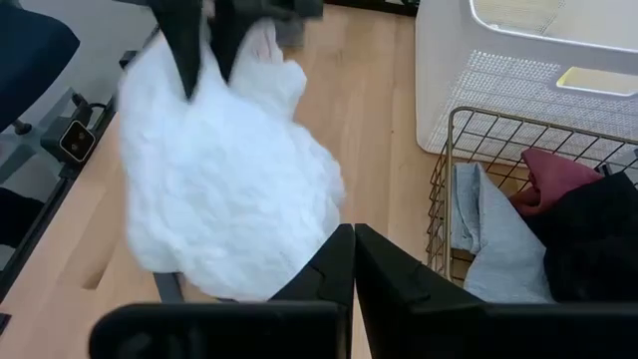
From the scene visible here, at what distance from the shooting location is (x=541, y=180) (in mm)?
368

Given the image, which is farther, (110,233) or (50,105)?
(50,105)

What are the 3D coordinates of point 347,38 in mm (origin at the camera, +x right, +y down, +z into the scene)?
(54, -273, 616)

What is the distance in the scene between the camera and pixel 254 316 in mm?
35

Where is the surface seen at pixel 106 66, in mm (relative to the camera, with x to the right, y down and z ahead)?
(-1169, -631, 1754)

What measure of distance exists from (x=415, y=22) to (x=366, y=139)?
32.5cm

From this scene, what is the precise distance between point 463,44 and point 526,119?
12.0cm

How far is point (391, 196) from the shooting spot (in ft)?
1.477

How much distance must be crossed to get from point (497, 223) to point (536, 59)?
17.7cm

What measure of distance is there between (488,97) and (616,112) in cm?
13.8

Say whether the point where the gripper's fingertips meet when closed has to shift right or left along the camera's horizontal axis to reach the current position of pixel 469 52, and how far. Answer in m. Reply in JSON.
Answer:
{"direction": "right", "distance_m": 0.140}

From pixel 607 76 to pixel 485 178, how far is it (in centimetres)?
15.4

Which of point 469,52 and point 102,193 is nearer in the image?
point 469,52

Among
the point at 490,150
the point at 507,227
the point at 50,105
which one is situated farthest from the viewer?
the point at 50,105

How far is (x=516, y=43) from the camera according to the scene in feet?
0.973

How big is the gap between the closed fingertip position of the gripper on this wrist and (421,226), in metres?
0.348

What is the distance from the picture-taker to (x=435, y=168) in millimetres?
472

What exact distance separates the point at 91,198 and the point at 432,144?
1.549 ft

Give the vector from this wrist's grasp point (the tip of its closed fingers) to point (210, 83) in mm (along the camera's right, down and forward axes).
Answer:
(-92, -93, 134)

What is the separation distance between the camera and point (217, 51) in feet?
0.843

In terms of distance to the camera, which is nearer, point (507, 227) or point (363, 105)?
point (507, 227)

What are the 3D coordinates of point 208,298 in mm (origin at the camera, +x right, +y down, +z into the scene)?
(-126, 134, 367)

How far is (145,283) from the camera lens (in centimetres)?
37.3

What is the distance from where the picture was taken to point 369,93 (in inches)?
21.54

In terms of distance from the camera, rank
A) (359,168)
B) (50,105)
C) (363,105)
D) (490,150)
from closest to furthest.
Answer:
(490,150) < (359,168) < (363,105) < (50,105)

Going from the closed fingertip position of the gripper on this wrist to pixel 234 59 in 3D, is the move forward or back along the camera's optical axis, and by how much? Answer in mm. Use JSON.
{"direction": "forward", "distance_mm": 144}

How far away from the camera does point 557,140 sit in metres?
0.381
